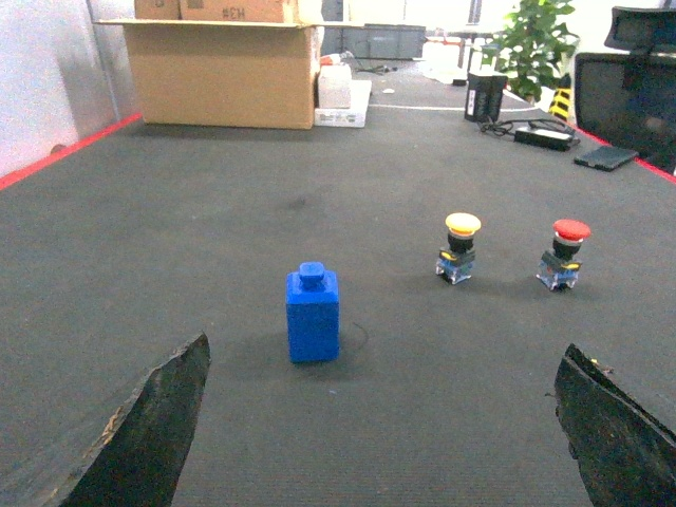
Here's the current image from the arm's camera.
How far is the surface at (333, 85) located from the surface at (449, 390)?
Options: 95.5 centimeters | 48.2 centimeters | 24.3 centimeters | 12.3 centimeters
95.5 centimeters

How far away from the viewer does the surface at (107, 71) sit?
Options: 247.3 centimeters | 165.3 centimeters | 370.0 centimeters | 110.5 centimeters
110.5 centimeters

Depth of the surface at (462, 114) from the viewer?
Options: 96.5 centimeters | 136.5 centimeters
136.5 centimeters

please estimate depth for the surface at (371, 271)
Options: 218.9 centimeters | 108.9 centimeters | 440.1 centimeters | 54.1 centimeters
54.1 centimeters

Of the surface at (248, 260) and the surface at (449, 390), which one is farther from the camera?
Options: the surface at (449, 390) | the surface at (248, 260)
the surface at (248, 260)

